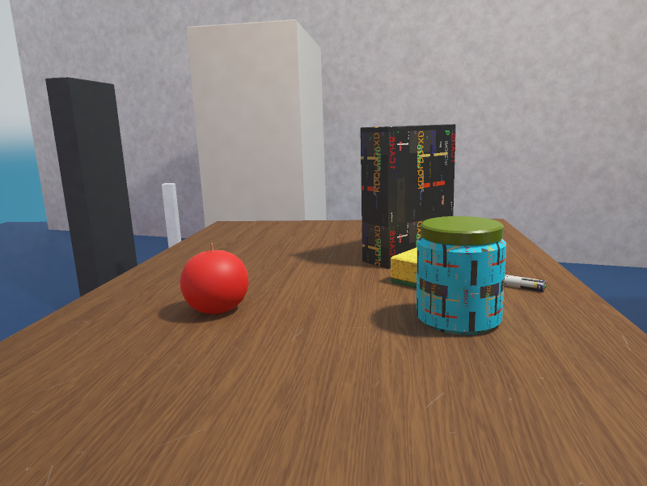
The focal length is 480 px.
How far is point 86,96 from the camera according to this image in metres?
2.313

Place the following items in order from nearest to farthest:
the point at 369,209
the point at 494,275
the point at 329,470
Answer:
the point at 329,470
the point at 494,275
the point at 369,209

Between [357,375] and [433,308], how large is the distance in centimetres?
12.1

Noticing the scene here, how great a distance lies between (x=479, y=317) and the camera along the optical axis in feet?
1.560

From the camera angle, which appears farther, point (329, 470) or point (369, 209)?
point (369, 209)

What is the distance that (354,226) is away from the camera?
1036mm

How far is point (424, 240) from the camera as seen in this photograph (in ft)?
1.623

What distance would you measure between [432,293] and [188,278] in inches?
10.45

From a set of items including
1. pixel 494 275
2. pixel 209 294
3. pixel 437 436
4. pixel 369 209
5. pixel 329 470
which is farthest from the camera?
pixel 369 209

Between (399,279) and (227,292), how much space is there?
236 mm

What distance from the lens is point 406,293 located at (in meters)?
0.611

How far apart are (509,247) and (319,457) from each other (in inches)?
24.11

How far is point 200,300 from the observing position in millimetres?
534

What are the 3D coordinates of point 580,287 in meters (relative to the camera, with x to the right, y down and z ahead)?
(0.328, 0.056, 0.612)

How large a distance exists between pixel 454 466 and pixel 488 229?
237 mm

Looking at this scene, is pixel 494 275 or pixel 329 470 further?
pixel 494 275

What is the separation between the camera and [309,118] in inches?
83.80

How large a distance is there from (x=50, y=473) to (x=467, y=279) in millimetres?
370

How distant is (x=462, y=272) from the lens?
0.465 m

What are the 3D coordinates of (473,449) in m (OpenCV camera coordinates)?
(0.098, 0.136, 0.314)

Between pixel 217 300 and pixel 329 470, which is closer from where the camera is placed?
pixel 329 470

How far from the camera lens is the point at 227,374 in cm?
42.3

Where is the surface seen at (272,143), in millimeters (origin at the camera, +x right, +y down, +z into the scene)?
(-207, -405, 1958)
